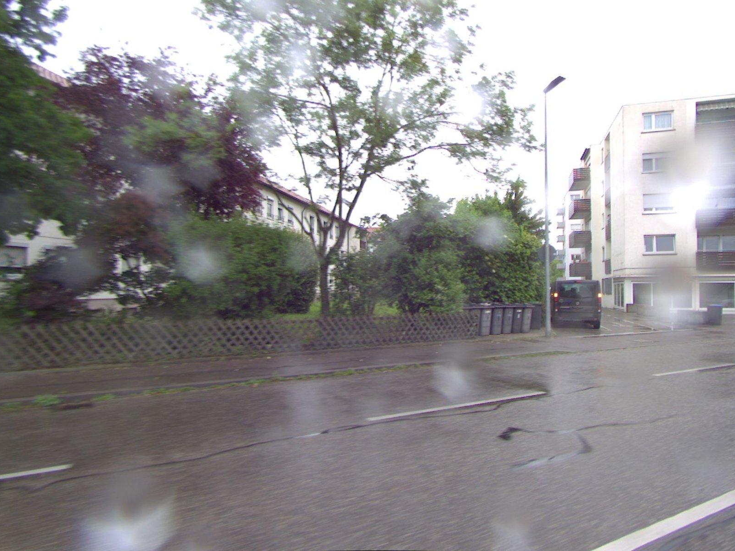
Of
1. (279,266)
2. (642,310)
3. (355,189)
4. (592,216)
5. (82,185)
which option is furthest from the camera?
(592,216)

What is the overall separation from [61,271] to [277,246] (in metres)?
4.28

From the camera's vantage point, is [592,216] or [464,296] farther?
[592,216]

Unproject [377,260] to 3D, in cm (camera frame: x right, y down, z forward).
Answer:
(29, -41, 1299)

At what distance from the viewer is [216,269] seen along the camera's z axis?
985 centimetres

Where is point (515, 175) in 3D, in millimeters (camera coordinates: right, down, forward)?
(3857, -2505, 11643)

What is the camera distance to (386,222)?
15.5 m

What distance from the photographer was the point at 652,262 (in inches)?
1218

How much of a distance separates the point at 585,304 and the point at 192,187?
15.4 m

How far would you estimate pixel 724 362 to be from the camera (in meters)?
8.98

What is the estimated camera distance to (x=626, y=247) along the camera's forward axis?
31.4 meters

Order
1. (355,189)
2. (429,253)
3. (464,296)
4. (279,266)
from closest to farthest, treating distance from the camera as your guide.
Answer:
1. (279,266)
2. (355,189)
3. (429,253)
4. (464,296)

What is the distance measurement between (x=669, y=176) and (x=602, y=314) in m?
19.0

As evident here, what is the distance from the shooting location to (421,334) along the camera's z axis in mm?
12346

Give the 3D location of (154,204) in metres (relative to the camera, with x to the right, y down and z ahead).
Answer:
(-4.61, -1.49, 9.96)

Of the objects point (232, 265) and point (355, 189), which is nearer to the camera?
point (232, 265)

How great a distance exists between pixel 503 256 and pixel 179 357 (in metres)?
11.8

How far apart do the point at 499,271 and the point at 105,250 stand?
1220cm

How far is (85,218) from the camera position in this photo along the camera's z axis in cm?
967

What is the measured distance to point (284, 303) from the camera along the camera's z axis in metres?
20.9

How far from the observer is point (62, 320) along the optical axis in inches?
342

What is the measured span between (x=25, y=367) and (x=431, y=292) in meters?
9.21

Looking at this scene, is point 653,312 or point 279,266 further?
point 653,312
